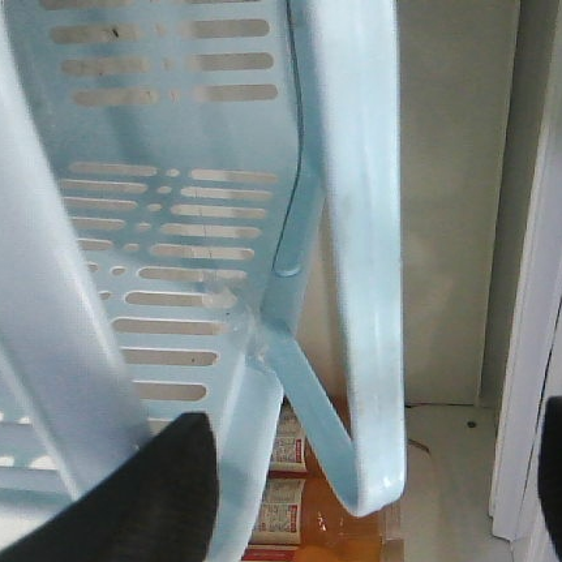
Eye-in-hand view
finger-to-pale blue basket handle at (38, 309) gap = 2.5 in
